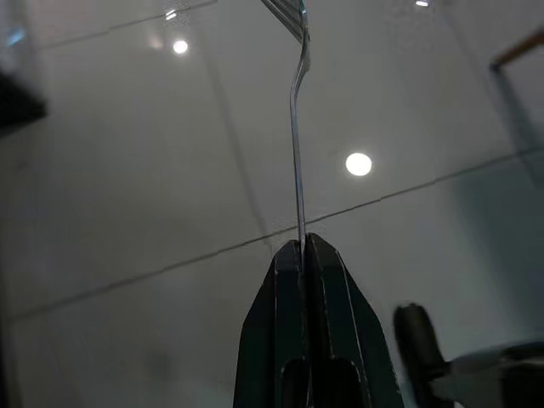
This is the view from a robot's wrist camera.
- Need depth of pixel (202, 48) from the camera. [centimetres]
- 82.3 centimetres
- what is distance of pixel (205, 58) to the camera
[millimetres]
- 816 millimetres
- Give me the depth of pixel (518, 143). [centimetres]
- 81.4 centimetres
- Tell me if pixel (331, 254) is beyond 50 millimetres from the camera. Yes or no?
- Yes
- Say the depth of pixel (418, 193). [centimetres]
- 74.9 centimetres
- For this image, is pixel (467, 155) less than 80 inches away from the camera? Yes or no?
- Yes
